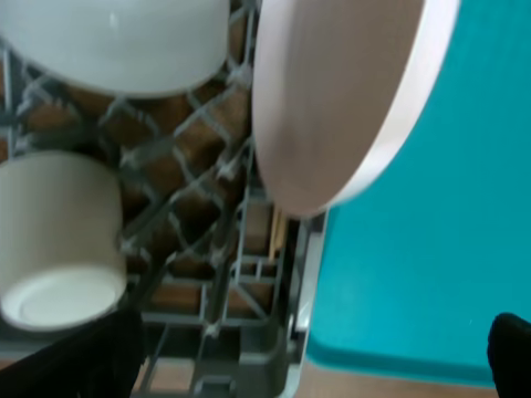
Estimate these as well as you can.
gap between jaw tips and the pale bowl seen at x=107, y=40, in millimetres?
149mm
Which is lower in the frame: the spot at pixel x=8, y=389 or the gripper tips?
The spot at pixel x=8, y=389
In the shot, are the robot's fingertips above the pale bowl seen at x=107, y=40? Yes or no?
No
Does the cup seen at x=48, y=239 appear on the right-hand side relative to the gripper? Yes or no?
No
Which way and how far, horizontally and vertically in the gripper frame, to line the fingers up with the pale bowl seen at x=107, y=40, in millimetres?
91mm left and 67mm up
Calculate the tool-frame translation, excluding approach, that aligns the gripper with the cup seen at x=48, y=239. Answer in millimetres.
139mm left and 27mm down
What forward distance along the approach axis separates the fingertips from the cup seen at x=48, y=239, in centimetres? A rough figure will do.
9cm
